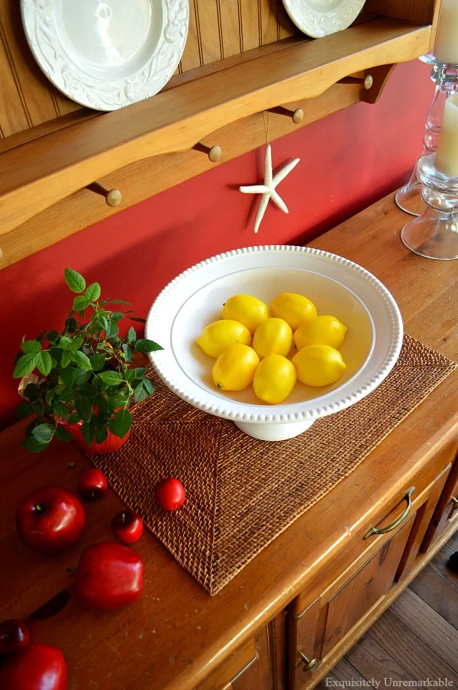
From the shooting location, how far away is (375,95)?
3.87ft

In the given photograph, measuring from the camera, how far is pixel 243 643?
0.74 m

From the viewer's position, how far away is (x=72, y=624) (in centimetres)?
73

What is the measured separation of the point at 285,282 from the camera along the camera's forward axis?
3.35 ft

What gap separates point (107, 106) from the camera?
0.75 meters

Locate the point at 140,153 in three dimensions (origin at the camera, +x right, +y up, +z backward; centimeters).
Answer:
(-11, 25, -70)

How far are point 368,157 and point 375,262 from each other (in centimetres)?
36

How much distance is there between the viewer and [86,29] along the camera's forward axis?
2.28ft

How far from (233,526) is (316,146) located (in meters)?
0.90

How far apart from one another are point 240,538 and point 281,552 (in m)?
0.06

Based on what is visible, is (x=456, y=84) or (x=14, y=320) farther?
(x=456, y=84)

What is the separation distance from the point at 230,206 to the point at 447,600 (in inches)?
47.9

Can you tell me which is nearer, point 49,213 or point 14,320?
point 49,213

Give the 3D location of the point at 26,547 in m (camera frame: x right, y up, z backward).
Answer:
(-0.31, -0.31, -0.82)

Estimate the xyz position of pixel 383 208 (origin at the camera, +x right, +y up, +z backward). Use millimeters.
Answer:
(417, 369, -1459)

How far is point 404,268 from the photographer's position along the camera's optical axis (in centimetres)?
125

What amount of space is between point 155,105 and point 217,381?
0.41 m

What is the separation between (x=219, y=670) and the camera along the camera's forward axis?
780 millimetres

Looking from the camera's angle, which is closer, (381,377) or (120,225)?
(381,377)

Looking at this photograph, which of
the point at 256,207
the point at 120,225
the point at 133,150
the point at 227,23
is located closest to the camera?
the point at 133,150

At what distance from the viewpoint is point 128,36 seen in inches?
29.0

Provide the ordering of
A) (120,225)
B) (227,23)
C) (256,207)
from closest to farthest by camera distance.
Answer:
(227,23) → (120,225) → (256,207)

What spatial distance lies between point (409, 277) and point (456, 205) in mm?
239
